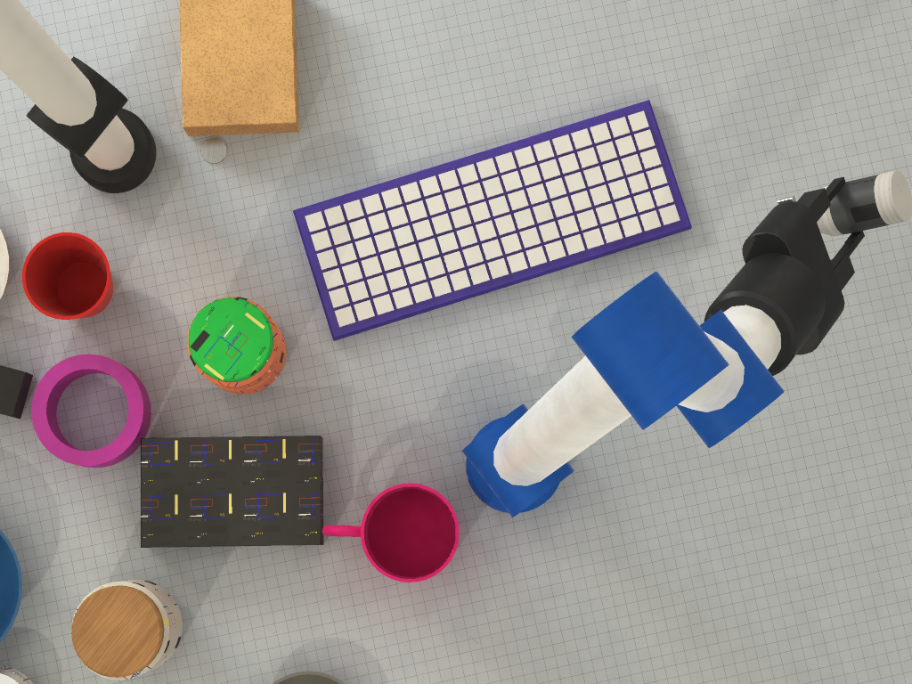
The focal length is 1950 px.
distance camera the jar located at (236, 346)
[a] 0.96 metres
[b] 1.73 metres
[c] 3.14 metres

b

In this picture, how far from the camera is pixel (142, 628)?
[a] 1.71 metres
[b] 15.38 metres
[c] 7.40 metres
[d] 3.56 metres

a

I need to know: is the coin located at (214, 150) over 1 metre from the camera?
[a] Yes
[b] No

a

Camera distance of the bottle located at (867, 205)?
[a] 1.64 metres
[b] 0.81 metres

a

What distance separates pixel (382, 271) from the camera?
[a] 1.17 metres
[b] 4.61 metres
[c] 1.85 metres
[d] 2.92 metres

c

